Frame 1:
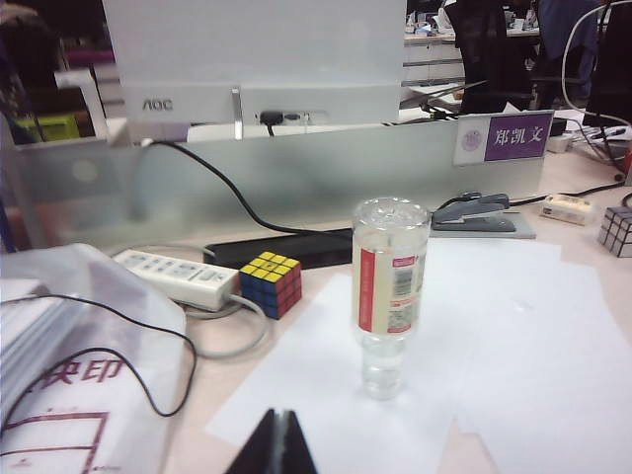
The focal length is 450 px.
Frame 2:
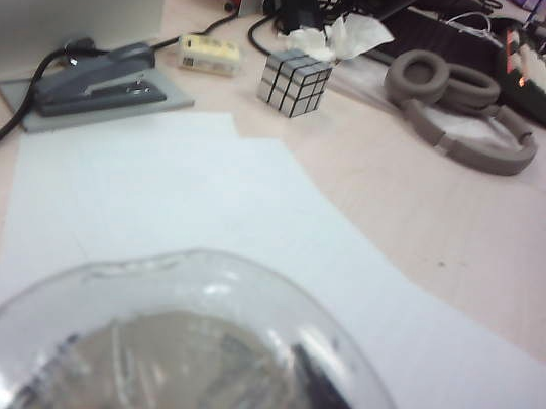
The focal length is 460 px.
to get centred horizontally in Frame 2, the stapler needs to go right.
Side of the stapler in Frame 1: right.
